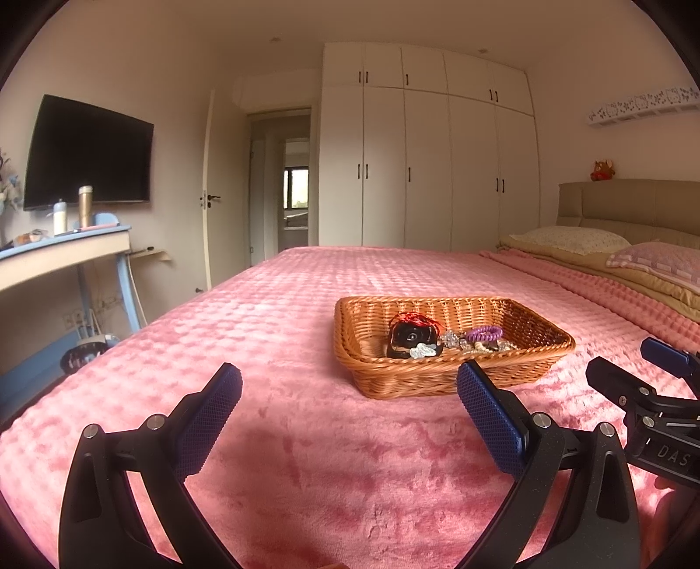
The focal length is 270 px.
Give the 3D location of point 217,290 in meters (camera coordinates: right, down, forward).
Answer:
(-0.332, 0.003, 0.620)

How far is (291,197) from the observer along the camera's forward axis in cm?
425.5

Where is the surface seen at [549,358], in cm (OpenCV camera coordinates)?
(22.3, 7.7, 23.3)

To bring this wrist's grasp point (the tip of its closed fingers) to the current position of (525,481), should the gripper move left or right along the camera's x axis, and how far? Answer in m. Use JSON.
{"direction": "right", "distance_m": 0.040}

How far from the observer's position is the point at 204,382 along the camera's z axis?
0.260 m

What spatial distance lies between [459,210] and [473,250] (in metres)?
0.371

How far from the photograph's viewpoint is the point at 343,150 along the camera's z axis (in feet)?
6.599

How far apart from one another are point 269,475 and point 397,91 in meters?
2.560

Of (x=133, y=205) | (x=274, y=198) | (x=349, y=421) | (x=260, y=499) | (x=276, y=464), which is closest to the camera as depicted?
(x=260, y=499)

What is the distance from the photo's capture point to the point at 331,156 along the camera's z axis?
2.025 meters

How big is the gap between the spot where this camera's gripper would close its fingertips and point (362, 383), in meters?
0.134

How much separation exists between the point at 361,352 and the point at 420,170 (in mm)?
2090

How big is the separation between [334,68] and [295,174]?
2408 mm

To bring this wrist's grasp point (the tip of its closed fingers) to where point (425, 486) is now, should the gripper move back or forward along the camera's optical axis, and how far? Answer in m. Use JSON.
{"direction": "forward", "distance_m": 0.019}

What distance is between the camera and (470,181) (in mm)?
2037

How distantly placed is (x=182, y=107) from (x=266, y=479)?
7.809ft

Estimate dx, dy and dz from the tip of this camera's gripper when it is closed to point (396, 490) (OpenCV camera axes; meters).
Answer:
(0.033, 0.106, 0.018)

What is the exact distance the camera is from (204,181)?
75.06 inches

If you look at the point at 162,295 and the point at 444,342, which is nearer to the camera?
the point at 444,342

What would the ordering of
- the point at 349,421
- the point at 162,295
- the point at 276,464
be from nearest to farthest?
the point at 276,464, the point at 349,421, the point at 162,295

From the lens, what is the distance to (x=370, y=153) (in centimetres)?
201.3

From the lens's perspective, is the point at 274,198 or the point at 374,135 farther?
the point at 274,198

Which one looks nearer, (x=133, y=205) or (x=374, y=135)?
(x=133, y=205)

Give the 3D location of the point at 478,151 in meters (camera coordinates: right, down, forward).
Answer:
(1.137, -1.217, 1.956)

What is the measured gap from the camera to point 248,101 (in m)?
2.300

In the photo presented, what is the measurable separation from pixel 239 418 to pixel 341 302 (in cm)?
20.4

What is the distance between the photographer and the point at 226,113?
199.0 centimetres
